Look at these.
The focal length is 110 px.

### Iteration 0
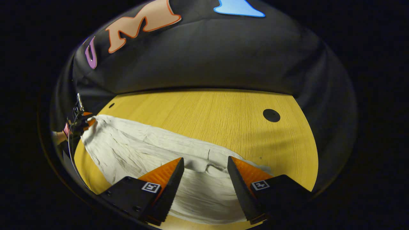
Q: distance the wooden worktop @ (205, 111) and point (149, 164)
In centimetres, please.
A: ~21.8 cm.
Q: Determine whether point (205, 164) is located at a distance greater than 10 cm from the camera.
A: Yes.
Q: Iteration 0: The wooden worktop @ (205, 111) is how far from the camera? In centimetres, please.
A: ~29.6 cm.

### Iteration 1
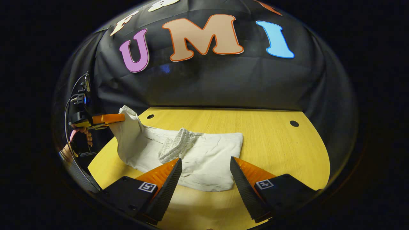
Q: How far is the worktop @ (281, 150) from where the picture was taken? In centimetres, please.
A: ~28.2 cm.
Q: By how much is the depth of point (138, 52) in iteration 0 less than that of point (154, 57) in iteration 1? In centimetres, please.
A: 15.9 cm.
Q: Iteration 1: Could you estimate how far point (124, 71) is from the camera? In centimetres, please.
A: ~46.2 cm.
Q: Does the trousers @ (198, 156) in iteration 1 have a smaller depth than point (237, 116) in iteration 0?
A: No.
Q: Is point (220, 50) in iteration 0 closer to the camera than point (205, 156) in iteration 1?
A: Yes.
